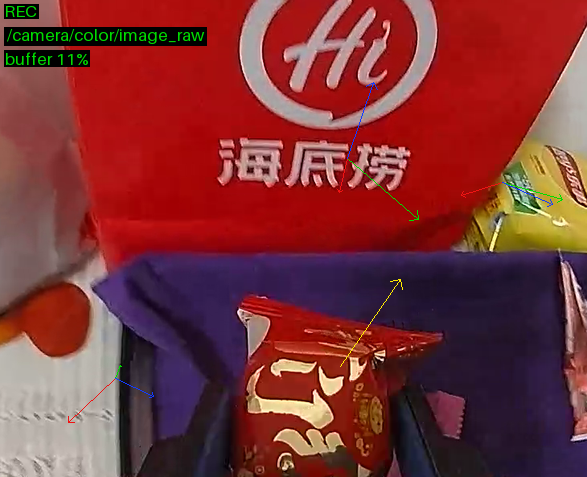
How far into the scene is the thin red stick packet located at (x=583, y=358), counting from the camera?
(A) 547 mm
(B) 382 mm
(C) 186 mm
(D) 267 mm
(D)

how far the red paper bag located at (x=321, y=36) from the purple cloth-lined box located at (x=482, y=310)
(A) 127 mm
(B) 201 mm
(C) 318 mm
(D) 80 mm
(B)

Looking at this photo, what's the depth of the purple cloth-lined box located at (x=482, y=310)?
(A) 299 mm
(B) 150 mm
(A)

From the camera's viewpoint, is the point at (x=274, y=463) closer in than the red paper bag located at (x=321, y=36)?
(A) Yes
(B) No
(A)

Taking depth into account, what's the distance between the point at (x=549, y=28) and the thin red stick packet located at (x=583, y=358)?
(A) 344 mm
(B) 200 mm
(B)

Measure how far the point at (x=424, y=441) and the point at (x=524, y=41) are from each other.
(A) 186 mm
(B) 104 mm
(A)

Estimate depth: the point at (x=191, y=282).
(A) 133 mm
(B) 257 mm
(B)

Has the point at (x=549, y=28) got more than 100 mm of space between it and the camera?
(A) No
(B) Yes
(B)

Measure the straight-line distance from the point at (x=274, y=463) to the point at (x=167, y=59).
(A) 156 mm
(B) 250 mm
(A)

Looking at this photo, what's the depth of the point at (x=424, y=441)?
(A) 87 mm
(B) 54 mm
(A)

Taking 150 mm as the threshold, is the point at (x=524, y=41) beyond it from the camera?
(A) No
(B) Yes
(B)

